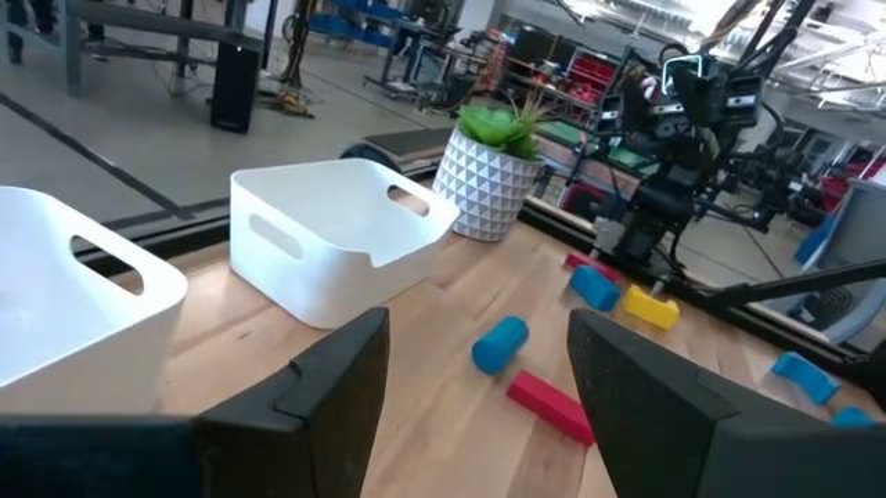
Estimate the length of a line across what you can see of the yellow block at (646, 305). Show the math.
True size ≈ 7.0 cm
Endpoints: (625, 297), (677, 318)
Size in pixels = √((677 − 625)² + (318 − 297)²) = 56 px
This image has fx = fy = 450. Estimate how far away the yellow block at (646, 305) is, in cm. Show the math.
Distance from the camera = focal length × true size ÷ size in pixels = 450 × 7.0 ÷ 56 = 56.2 cm
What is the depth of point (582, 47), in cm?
400.4
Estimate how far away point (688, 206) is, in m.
0.649
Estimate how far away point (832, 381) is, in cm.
53.8
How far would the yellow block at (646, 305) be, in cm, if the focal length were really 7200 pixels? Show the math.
Distance from the camera = focal length × true size ÷ size in pixels = 7200 × 7.0 ÷ 56 = 900.0 cm
